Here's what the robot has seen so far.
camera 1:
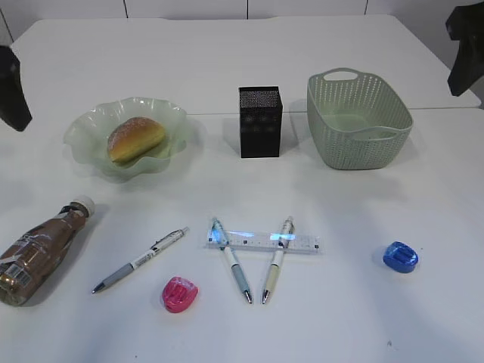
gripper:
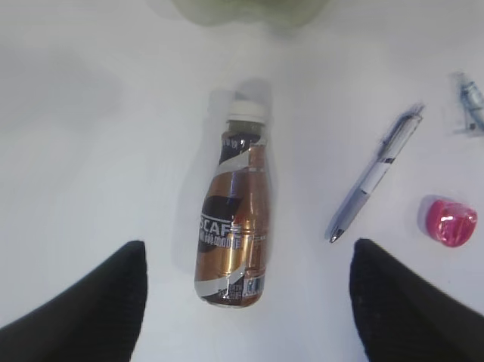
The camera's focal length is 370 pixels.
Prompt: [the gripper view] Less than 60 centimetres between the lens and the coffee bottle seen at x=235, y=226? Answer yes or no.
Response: yes

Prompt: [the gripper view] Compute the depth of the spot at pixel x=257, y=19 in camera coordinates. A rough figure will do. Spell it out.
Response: thirty-two centimetres

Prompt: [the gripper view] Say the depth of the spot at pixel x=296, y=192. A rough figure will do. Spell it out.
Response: thirty-four centimetres

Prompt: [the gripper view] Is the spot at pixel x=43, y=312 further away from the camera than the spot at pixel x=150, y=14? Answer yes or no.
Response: no

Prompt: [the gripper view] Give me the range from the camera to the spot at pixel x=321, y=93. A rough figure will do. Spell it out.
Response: thirty-three centimetres

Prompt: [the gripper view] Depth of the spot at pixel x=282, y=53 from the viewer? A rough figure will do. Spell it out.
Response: thirty-three centimetres

